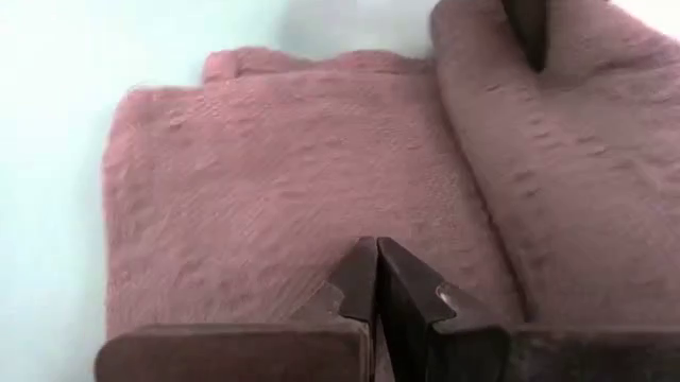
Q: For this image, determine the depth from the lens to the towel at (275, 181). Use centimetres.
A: 13.1 cm
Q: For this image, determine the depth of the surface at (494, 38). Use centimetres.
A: 13.6 cm
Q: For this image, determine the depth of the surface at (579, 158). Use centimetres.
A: 11.5 cm
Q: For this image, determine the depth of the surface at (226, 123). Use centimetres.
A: 13.9 cm
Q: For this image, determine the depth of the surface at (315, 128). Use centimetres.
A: 14.2 cm
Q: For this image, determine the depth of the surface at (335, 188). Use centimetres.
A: 13.1 cm
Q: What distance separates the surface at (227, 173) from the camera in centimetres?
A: 13.1 cm
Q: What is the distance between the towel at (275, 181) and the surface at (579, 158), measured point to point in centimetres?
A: 10.7 cm
